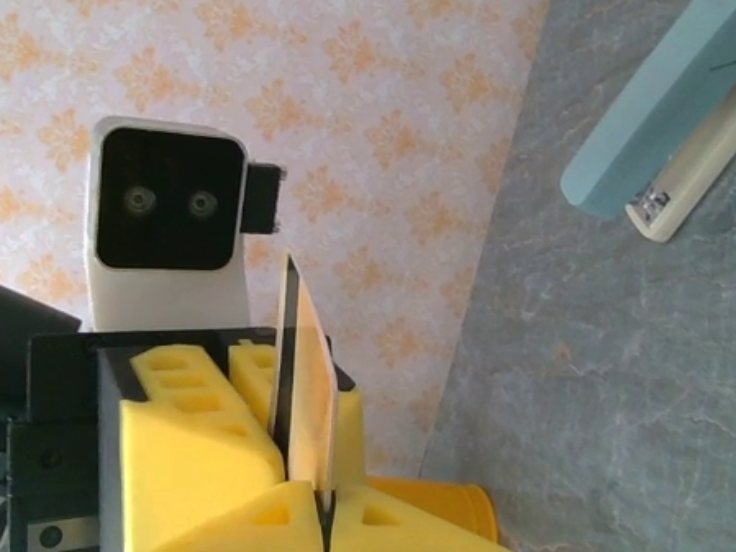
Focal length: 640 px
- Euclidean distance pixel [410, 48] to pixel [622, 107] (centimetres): 32.8
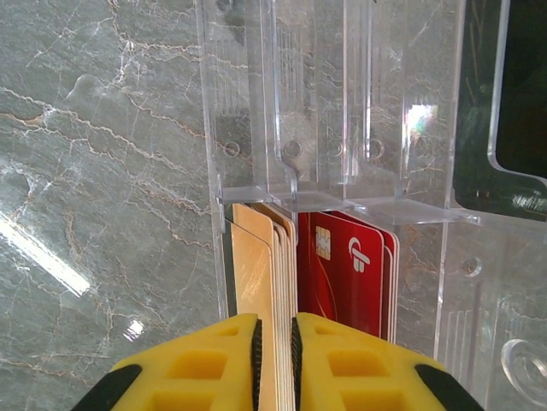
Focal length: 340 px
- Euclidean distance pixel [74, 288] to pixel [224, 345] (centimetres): 12.4
